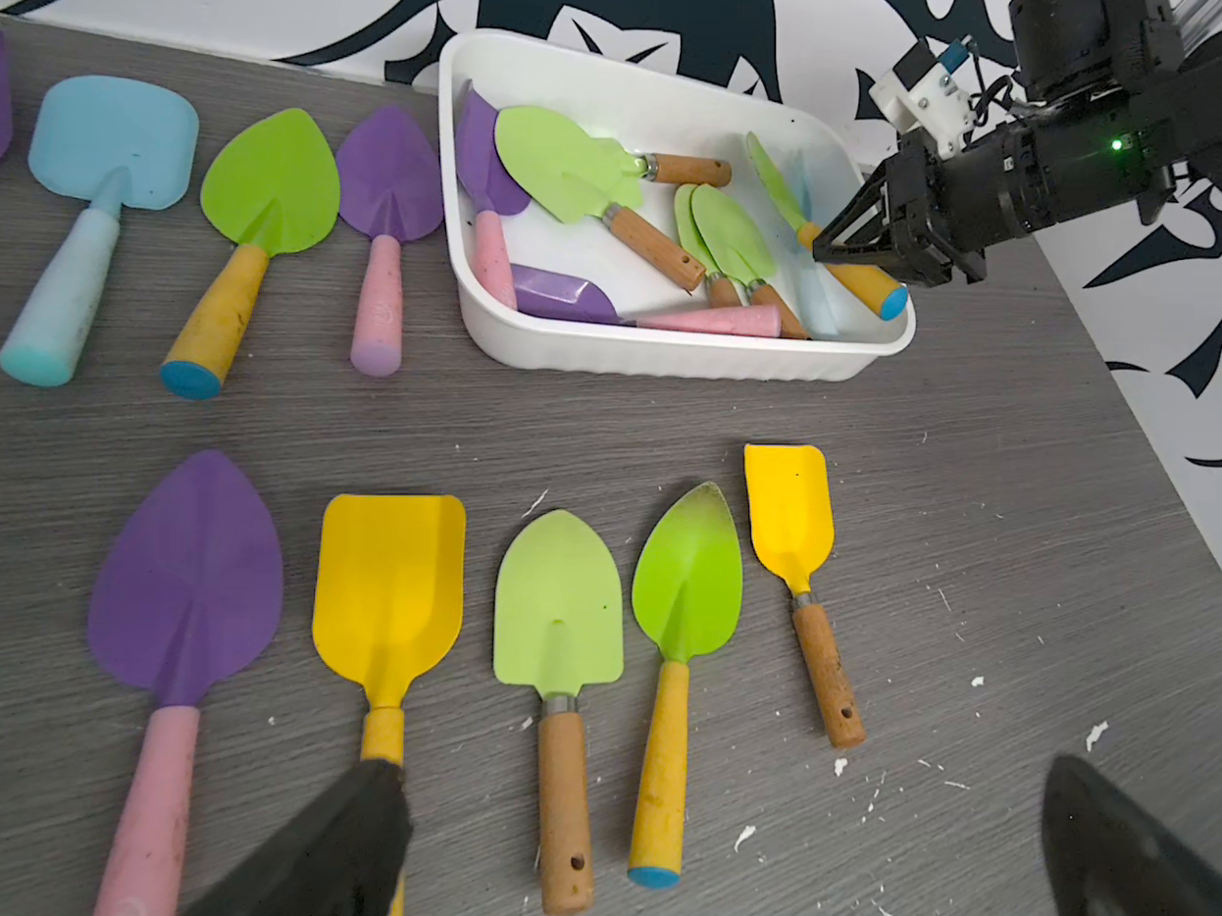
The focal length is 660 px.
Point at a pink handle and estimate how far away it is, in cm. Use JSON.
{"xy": [136, 901], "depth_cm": 23.9}
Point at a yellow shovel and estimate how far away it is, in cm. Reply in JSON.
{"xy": [385, 628], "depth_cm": 32.5}
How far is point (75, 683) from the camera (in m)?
0.28
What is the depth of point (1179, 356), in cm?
76.2
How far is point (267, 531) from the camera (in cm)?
32.7
